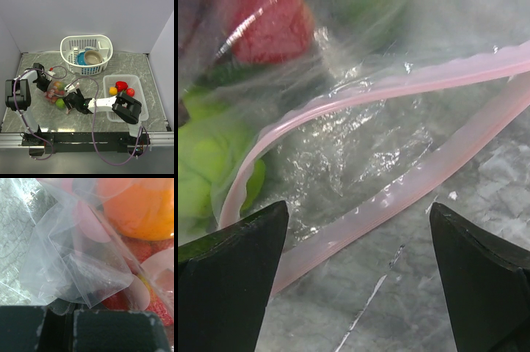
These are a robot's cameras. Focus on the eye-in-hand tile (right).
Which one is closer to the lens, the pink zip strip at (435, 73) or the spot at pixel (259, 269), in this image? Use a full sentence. Of the pink zip strip at (435, 73) and the spot at pixel (259, 269), the lower depth value goes to the spot at pixel (259, 269).
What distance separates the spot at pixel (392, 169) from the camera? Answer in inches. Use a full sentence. The camera sees the spot at pixel (392, 169) at a depth of 7.0 in.
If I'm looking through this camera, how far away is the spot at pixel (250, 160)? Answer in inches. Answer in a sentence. The camera's distance to the spot at pixel (250, 160) comes out to 6.9 in.
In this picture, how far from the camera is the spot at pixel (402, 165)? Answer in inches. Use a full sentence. Along the camera's viewing axis, the spot at pixel (402, 165) is 7.0 in out.
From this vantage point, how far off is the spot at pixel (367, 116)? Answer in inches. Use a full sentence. Judging by eye, the spot at pixel (367, 116) is 7.0 in from the camera.
